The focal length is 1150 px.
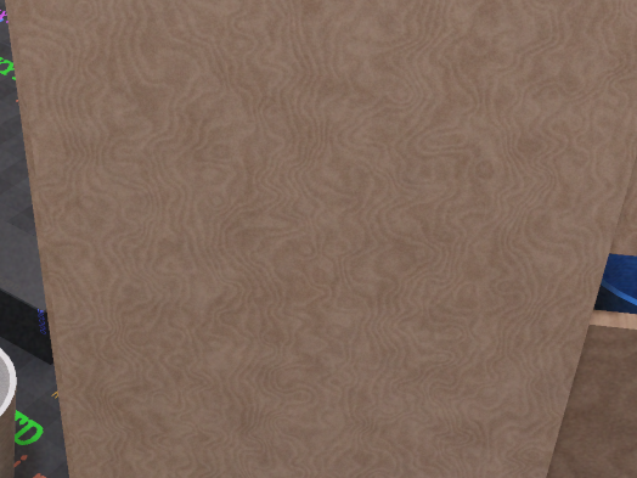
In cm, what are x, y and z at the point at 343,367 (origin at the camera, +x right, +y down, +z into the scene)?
(0.9, 4.6, 41.1)

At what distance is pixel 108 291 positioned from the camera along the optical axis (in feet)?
1.31

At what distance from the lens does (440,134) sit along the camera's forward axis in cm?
34.4

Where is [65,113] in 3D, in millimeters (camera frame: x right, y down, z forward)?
(-77, -38, 354)

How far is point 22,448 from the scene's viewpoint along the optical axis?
66.3cm

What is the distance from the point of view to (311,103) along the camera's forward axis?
343mm

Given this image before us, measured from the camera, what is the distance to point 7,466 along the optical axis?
598mm

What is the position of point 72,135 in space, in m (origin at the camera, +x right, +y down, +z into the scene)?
(-0.076, -0.032, 0.359)

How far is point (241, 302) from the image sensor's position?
39.6cm

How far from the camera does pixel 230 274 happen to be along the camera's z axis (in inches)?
15.28

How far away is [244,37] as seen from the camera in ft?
1.08

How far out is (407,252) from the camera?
0.37 m
